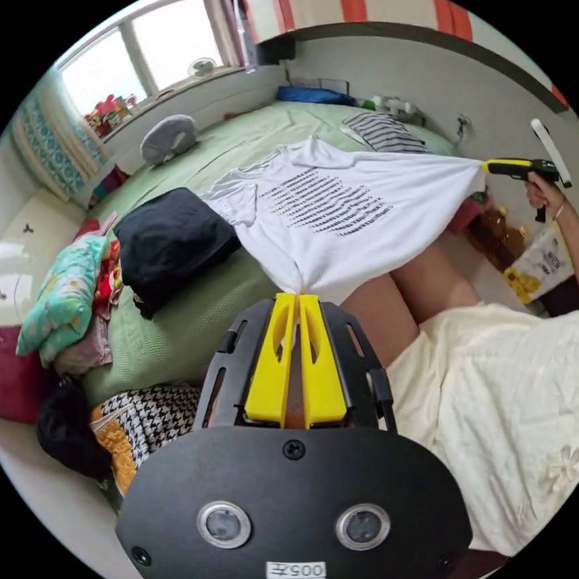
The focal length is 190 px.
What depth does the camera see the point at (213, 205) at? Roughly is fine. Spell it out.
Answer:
twenty-one inches
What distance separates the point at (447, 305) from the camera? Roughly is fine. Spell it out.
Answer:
eleven inches
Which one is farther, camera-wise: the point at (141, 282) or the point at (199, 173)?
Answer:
the point at (199, 173)
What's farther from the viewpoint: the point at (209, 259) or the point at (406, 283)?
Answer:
the point at (209, 259)
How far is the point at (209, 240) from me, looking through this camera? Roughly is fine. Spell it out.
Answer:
sixteen inches
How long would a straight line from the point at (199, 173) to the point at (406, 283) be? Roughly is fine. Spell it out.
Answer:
thirty-four inches
